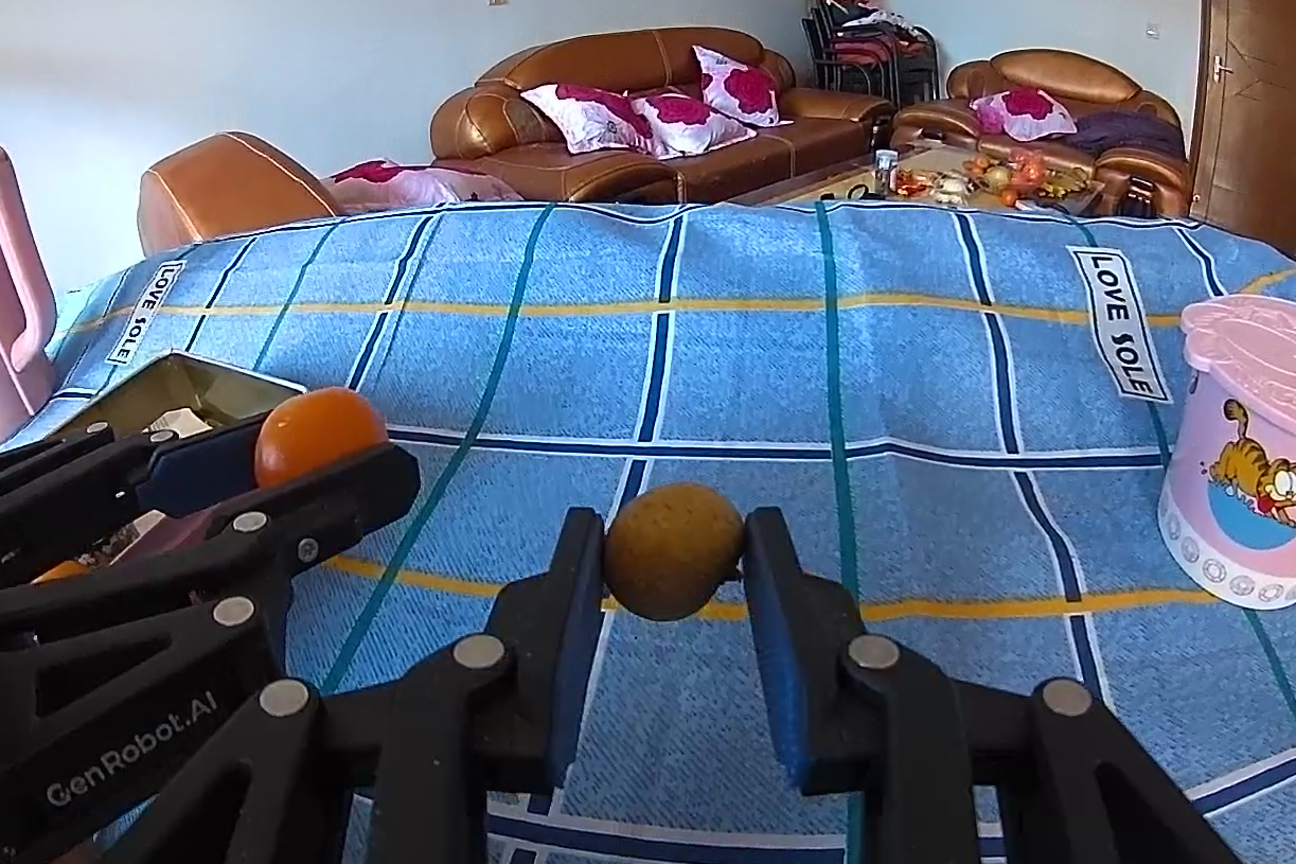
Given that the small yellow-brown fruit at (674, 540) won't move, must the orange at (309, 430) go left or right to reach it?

right

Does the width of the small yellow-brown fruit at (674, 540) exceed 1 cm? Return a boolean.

true

